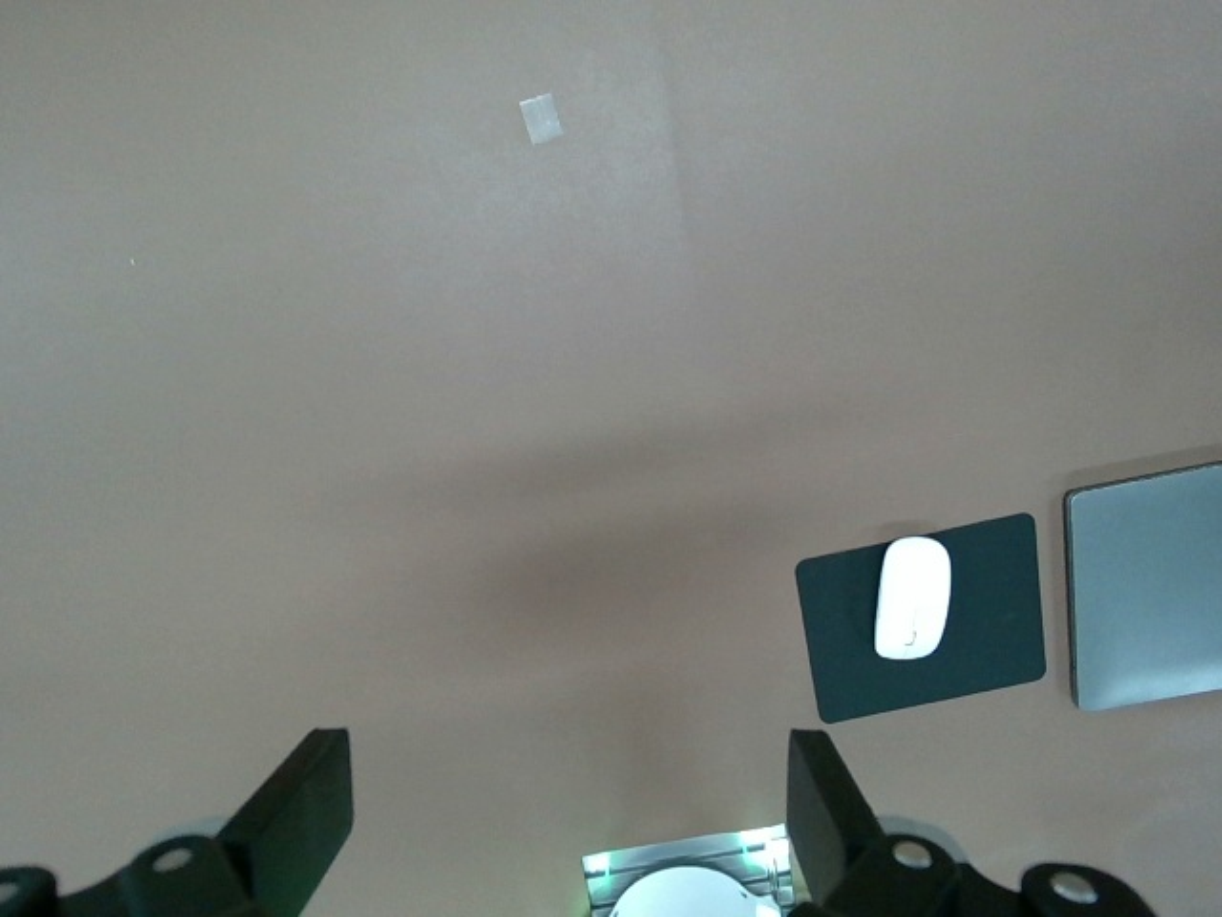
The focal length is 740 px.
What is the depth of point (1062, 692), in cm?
66.4
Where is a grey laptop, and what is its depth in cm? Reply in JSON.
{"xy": [1142, 535], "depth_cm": 61.9}
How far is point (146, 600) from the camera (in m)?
0.627
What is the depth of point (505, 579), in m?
0.627
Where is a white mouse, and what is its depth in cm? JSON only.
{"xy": [913, 587], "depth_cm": 61.5}
